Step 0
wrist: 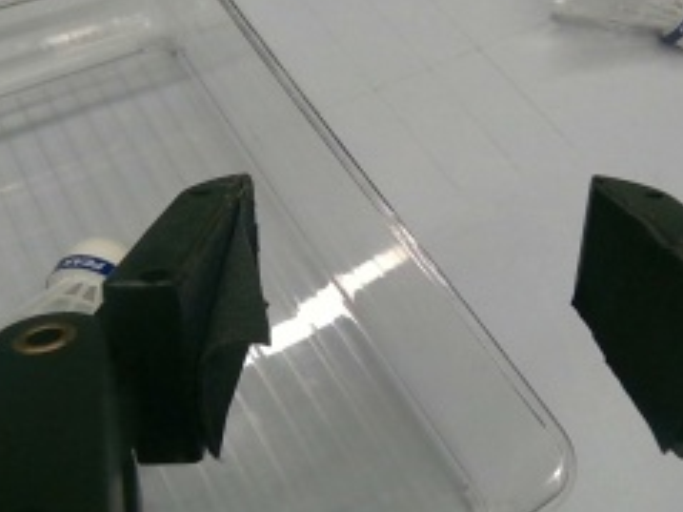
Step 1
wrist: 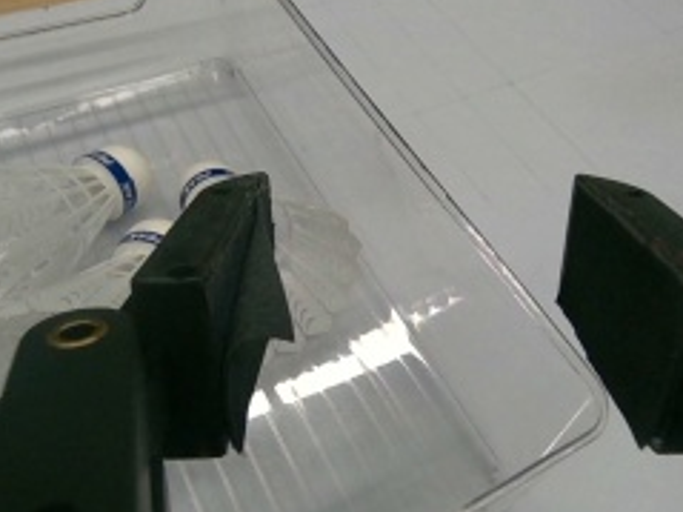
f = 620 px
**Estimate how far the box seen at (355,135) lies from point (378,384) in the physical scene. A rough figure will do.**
9 centimetres

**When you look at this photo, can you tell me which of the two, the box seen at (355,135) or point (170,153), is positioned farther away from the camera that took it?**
point (170,153)

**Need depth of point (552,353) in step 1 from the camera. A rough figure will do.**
15 centimetres

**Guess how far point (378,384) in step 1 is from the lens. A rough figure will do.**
22 centimetres

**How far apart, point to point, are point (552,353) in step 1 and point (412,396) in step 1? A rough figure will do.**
8 centimetres

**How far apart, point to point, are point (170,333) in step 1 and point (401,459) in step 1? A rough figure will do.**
14 centimetres

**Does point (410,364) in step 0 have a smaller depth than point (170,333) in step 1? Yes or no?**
no

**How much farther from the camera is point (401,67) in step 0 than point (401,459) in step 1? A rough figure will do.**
9 centimetres

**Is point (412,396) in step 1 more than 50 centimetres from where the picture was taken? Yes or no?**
no

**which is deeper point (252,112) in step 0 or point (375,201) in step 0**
point (252,112) in step 0

